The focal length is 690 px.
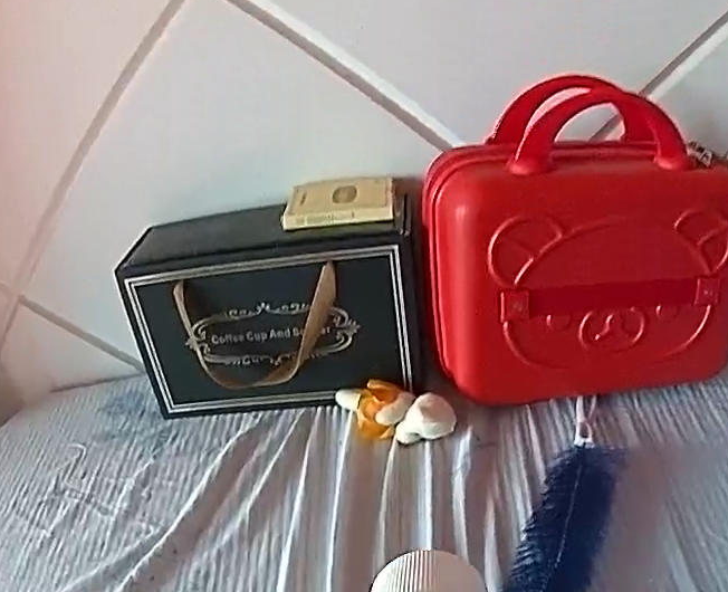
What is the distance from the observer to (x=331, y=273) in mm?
611

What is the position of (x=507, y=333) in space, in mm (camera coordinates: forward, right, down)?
(585, 123, 31)

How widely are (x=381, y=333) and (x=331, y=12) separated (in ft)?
1.05

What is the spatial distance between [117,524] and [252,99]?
1.407ft

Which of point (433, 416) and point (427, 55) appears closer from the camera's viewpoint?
point (433, 416)

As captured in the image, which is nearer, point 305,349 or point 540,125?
point 540,125

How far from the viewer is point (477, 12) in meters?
0.64

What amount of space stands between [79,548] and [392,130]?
502 mm

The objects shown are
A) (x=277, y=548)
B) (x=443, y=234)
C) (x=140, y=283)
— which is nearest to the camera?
(x=277, y=548)

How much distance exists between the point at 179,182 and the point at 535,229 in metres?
0.38

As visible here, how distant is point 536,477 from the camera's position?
22.04 inches

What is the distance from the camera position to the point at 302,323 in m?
0.64

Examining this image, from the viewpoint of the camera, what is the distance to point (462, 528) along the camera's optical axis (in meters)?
0.52

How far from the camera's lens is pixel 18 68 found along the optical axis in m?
0.64

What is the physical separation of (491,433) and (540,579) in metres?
0.18

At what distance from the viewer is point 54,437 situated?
0.72 m

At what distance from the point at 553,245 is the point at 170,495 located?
0.41m

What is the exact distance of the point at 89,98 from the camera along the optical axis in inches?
26.03

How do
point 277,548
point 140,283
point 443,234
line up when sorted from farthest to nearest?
point 140,283
point 443,234
point 277,548

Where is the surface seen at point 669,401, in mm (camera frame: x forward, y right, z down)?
(631, 304, 94)

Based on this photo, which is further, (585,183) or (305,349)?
(305,349)

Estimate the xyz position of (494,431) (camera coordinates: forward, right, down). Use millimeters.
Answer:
(621, 121, 125)

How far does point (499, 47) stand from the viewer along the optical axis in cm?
65.4
